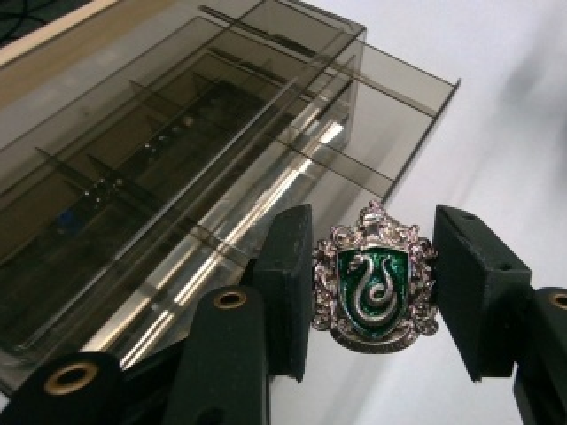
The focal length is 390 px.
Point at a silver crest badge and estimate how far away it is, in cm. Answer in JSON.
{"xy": [374, 309], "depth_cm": 8.4}
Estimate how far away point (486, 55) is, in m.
0.397
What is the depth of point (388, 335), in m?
0.084
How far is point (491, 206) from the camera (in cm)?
30.1
